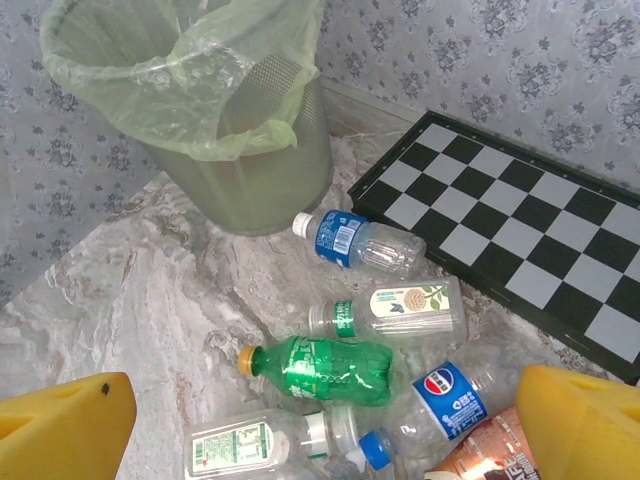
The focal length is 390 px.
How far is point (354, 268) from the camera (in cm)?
46.4
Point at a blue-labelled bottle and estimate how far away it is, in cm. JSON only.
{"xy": [354, 242], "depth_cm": 44.2}
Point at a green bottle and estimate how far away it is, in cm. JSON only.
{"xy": [305, 367], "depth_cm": 37.8}
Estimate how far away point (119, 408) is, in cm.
8.9
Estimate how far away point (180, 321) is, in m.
0.502
